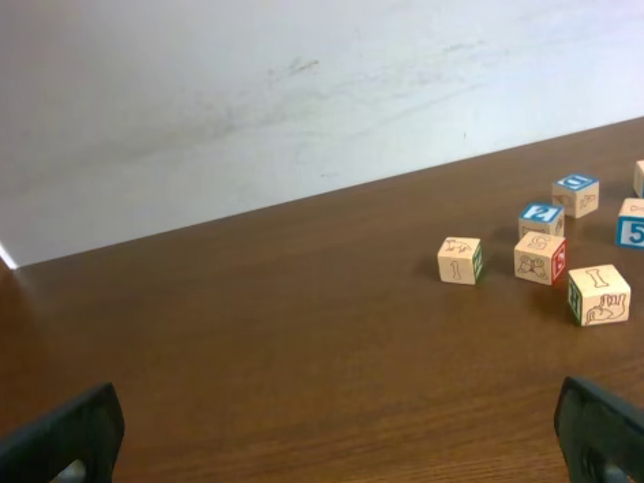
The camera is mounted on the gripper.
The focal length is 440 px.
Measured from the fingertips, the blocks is 27 cm away.
